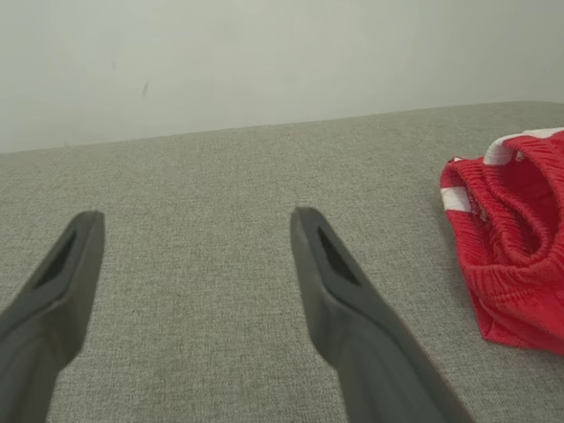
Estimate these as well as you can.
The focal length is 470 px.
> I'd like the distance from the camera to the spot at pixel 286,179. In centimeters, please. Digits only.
32.5
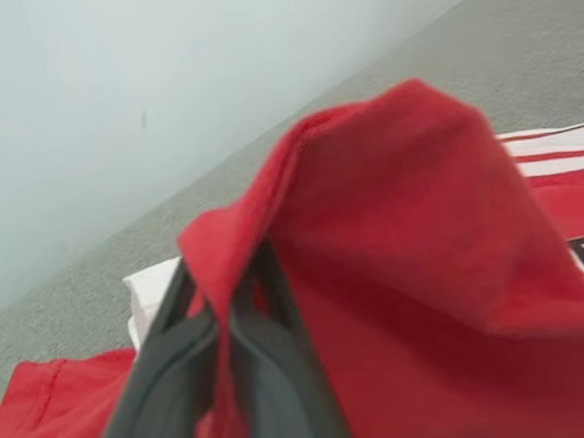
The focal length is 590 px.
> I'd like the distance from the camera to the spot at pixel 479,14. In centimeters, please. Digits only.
47.5
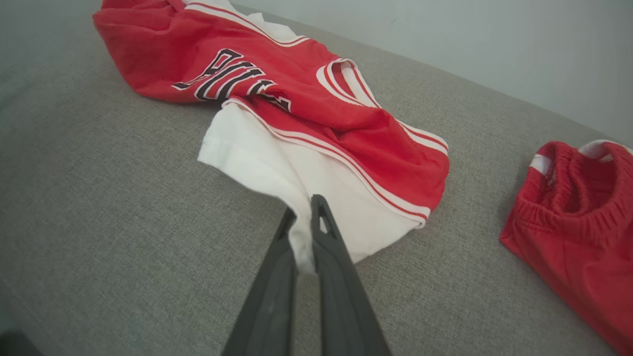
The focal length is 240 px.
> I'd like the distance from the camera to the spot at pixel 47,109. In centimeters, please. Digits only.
18.6
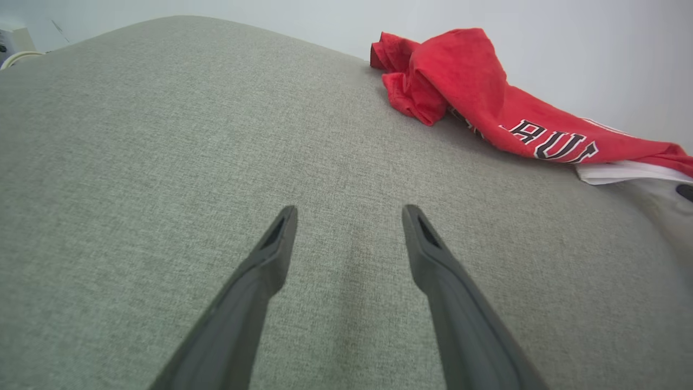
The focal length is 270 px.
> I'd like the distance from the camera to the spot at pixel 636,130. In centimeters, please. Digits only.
56.4
